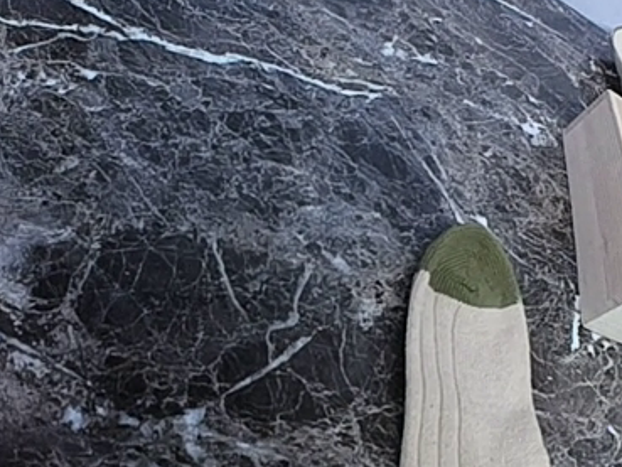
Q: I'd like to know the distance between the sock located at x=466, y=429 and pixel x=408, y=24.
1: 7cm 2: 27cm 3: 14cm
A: 2
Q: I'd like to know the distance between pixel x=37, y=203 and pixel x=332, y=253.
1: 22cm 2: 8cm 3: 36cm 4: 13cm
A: 4
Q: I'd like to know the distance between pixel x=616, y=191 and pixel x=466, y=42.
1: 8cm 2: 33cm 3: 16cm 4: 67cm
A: 3
